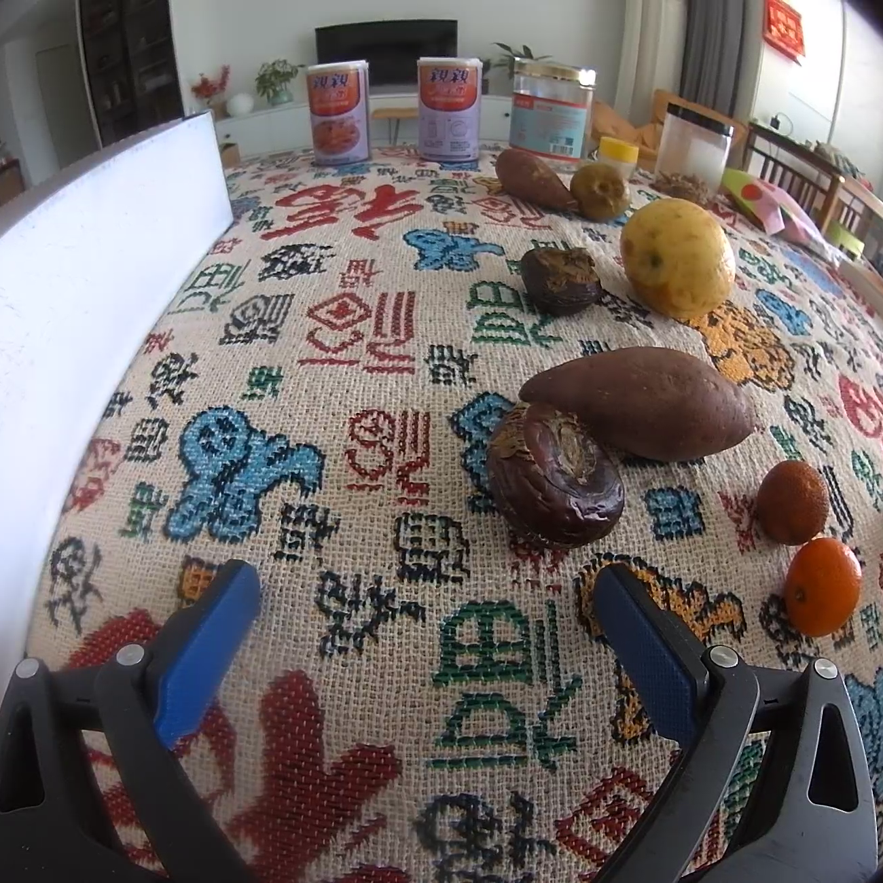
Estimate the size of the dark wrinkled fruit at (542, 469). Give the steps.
Physical span ~ 4.3 cm
Edges: (503, 418), (595, 540)
Span in pixels = sqrt((595 - 503)**2 + (540 - 418)**2) = 153 px
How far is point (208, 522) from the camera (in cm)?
12.5
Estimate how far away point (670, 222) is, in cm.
15.8
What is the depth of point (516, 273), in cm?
21.7
